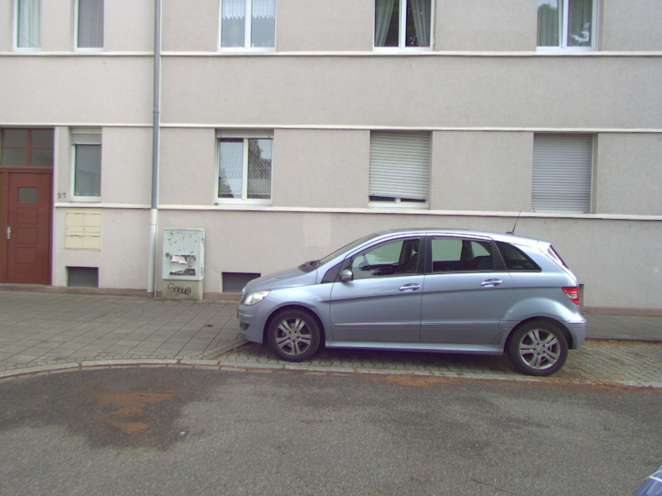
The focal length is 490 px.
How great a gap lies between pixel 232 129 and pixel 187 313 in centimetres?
386

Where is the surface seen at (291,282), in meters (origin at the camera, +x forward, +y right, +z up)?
(5.91, -0.49, -0.40)

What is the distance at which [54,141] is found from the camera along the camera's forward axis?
9404mm

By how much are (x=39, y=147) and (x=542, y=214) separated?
1138 centimetres

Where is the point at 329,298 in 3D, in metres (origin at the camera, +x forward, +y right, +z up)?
(5.76, -0.04, -0.57)

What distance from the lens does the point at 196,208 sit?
957 centimetres

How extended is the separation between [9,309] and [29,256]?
2.51m

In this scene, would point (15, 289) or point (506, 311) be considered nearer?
point (506, 311)

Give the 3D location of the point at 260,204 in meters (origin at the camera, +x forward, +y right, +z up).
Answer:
(9.83, -1.45, 0.87)

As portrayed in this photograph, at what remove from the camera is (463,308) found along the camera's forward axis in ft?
18.9

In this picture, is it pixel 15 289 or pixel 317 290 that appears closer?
pixel 317 290

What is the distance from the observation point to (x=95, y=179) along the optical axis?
976 centimetres

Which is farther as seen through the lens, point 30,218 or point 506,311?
point 30,218

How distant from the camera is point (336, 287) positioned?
5794 mm

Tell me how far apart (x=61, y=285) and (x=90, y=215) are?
152 cm

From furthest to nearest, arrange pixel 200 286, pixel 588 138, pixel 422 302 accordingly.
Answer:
pixel 588 138 → pixel 200 286 → pixel 422 302

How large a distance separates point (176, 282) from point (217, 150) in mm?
2736

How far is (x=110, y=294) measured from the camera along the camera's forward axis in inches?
373

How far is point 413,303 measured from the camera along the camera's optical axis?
5785mm

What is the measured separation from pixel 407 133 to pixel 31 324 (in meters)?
7.40

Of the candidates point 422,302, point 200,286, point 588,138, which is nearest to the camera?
point 422,302

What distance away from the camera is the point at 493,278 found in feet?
19.0

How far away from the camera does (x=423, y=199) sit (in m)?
10.2
